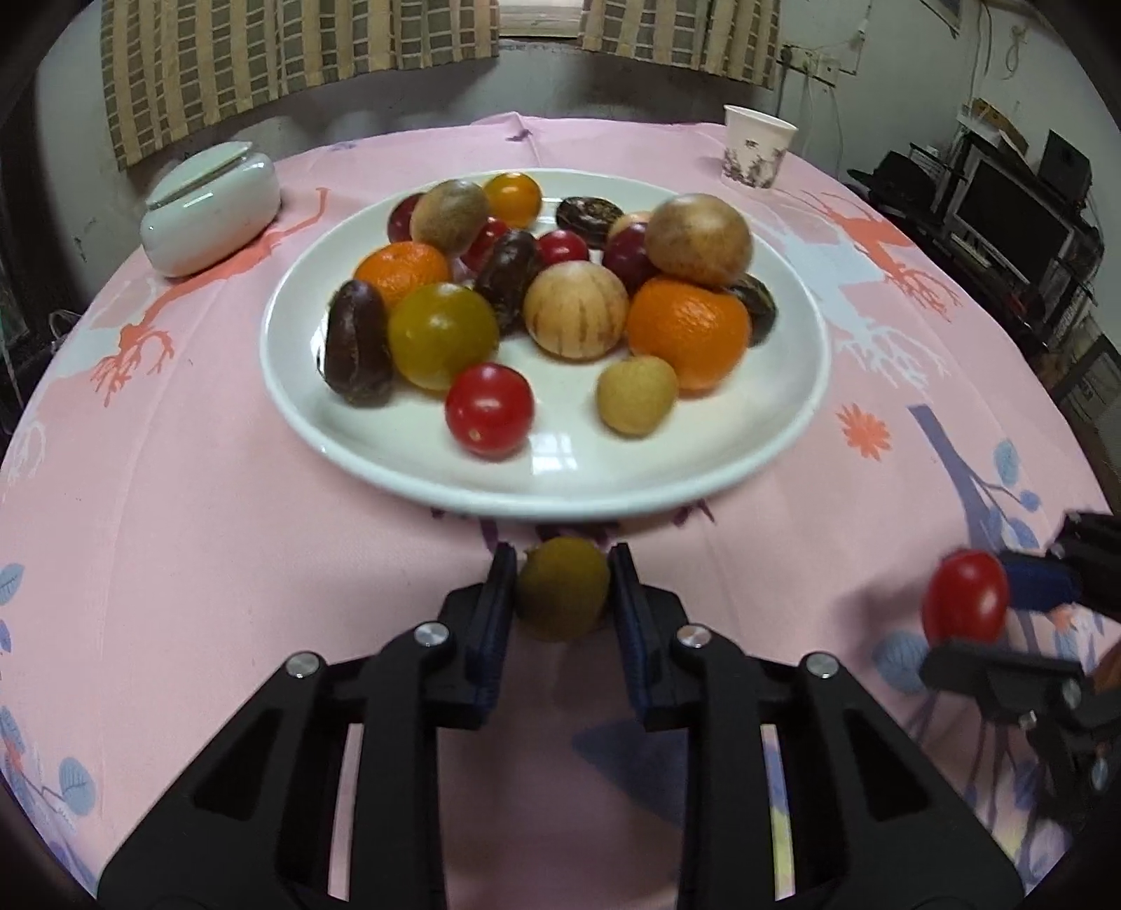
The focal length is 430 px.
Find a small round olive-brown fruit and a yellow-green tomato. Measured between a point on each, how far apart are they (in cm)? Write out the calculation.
Small round olive-brown fruit: pixel (562, 586), depth: about 10.3 cm
Yellow-green tomato: pixel (443, 337), depth: about 13.6 cm
Offset in the image plane: about 8.1 cm
Depth offset = 13.6 - 10.3 = 3.3 cm
Straight-line distance = sqrt(offset in the image plane^2 + depth offset^2) = sqrt(8.1^2 + 3.3^2) = 8.7 cm
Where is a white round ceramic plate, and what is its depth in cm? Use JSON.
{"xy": [554, 484], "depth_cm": 13.6}
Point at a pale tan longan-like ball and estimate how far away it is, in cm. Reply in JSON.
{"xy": [636, 396], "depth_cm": 13.5}
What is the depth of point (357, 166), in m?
0.33
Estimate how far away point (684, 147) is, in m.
0.40
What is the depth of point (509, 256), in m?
0.15
